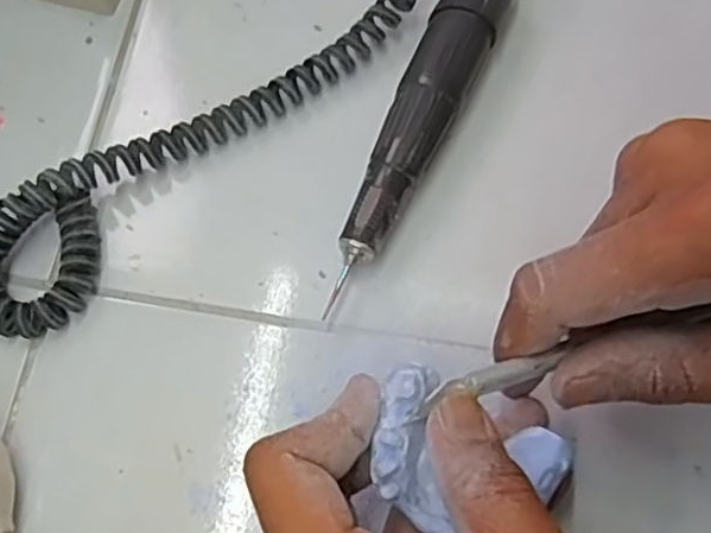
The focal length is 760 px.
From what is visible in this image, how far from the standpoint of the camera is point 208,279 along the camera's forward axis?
0.303m

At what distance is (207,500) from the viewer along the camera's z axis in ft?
0.883

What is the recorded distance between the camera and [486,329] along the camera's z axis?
30.2 cm

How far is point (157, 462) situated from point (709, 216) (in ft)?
0.634

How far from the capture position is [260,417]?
11.09 inches

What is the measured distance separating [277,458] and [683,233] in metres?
0.122

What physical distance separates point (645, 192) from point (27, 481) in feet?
0.741

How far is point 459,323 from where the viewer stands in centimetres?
30.2

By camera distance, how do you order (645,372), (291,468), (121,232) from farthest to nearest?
(121,232) > (645,372) > (291,468)

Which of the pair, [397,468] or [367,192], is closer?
[397,468]

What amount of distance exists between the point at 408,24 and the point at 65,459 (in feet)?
0.776

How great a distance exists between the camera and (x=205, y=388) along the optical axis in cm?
28.6

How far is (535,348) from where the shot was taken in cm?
24.4

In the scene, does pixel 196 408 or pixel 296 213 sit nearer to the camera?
pixel 196 408

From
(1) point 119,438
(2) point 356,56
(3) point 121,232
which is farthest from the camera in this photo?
(2) point 356,56

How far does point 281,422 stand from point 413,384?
68mm

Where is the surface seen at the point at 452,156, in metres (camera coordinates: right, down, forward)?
(0.038, -0.045, 0.324)

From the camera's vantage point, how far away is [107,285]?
29.9cm

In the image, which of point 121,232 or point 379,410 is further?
point 121,232

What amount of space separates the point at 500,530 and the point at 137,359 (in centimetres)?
15.2

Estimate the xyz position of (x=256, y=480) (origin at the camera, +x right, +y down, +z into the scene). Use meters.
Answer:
(-0.029, 0.061, 0.212)

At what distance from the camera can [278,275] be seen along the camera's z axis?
304mm

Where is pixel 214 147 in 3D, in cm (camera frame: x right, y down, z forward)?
(-6.2, -5.0, 32.3)
